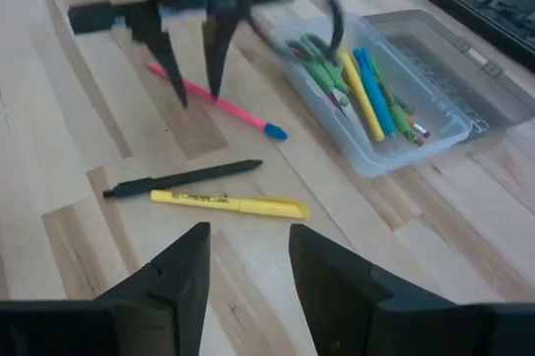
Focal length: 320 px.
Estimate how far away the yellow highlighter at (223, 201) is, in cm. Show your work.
Physical size ≈ 13.7 cm
Edges: (150, 195), (308, 210)
Size in the image = √((308 − 150)² + (210 − 195)²) = 159 px
Distance = focal length × physical size / size in the image = 320 × 13.7 / 159 = 27.6 cm
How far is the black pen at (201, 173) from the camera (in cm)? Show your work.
Physical size ≈ 14.5 cm
Edges: (103, 193), (262, 162)
Size in the image = √((262 − 103)² + (193 − 162)²) = 162 px
Distance = focal length × physical size / size in the image = 320 × 14.5 / 162 = 28.6 cm
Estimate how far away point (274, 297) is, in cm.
24.6
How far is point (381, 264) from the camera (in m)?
0.273
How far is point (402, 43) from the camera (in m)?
0.460
